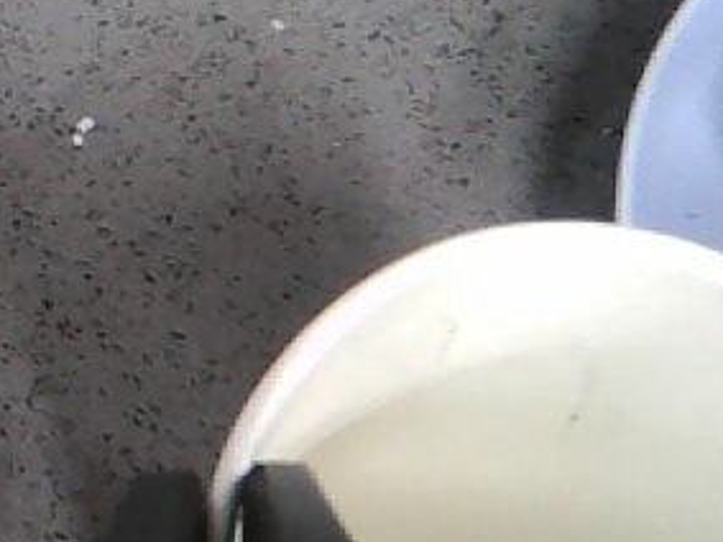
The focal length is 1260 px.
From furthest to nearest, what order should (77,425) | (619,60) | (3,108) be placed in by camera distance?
(619,60) > (3,108) > (77,425)

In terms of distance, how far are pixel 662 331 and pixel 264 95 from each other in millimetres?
168

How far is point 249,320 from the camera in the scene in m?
0.274

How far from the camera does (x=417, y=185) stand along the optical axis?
0.294 metres

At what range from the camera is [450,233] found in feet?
0.954

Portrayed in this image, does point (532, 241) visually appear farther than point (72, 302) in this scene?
No

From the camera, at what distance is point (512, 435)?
155mm

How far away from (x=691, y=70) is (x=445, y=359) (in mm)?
163

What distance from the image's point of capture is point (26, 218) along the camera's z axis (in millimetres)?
274

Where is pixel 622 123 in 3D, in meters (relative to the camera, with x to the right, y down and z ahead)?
(0.061, -0.035, 0.310)

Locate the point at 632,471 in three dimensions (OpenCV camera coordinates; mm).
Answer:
(32, 24, 155)

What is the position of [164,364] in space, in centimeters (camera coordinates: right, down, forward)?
(-4.2, 2.0, 26.7)

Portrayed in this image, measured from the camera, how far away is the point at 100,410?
261 mm

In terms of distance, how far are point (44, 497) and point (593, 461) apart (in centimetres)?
13.4

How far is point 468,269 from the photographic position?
0.135 m

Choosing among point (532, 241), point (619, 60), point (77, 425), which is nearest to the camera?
point (532, 241)

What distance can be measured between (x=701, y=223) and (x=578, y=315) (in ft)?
0.496

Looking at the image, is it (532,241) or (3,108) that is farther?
(3,108)

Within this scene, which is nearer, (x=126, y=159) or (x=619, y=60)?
(x=126, y=159)

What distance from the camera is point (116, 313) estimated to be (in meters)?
0.269

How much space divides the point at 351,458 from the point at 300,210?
0.140 meters

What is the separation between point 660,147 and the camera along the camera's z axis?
279 mm

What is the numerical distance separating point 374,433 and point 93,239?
14.0 centimetres
